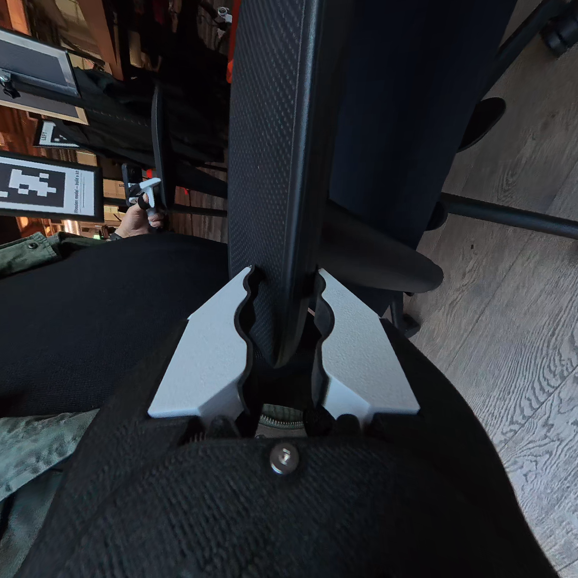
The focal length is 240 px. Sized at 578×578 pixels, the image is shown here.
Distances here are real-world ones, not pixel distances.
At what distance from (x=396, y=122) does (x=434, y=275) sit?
18.8cm

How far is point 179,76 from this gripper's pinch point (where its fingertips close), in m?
1.277

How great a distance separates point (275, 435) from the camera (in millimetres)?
334

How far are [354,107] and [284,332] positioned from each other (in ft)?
0.910

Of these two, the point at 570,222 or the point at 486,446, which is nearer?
the point at 486,446

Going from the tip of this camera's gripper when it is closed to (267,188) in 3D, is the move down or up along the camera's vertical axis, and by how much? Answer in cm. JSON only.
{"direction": "up", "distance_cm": 4.0}

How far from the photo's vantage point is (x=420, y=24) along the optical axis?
223mm

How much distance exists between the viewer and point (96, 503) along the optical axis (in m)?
0.047

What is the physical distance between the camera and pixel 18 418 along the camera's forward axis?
0.767ft

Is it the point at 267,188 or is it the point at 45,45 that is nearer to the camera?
the point at 267,188

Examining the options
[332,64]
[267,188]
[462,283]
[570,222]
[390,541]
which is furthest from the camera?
[462,283]

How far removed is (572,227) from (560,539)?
0.602 metres

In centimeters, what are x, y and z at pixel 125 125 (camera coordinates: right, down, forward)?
(-65.2, -65.3, 96.9)

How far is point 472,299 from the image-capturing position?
582 mm

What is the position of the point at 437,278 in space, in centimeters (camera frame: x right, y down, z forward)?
(20.5, -1.4, 33.4)

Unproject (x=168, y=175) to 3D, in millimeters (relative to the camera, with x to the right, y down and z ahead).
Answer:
(-285, -269, 573)

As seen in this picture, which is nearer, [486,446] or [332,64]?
[486,446]

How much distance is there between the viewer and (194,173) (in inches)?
23.73

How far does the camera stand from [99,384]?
0.873 feet

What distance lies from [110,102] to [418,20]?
1123mm

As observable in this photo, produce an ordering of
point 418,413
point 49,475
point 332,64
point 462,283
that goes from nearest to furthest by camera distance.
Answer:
1. point 418,413
2. point 332,64
3. point 49,475
4. point 462,283

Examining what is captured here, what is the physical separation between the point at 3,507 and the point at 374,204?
1.489 ft

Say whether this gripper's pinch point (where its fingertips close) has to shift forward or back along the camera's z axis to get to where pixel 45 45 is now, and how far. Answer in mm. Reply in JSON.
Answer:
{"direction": "forward", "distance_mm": 459}

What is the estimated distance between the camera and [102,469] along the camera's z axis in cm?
5.2

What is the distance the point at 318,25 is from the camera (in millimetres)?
85

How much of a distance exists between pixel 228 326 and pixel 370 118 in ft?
0.960

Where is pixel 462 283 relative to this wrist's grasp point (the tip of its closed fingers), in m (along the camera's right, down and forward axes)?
(0.430, 0.000, 0.444)
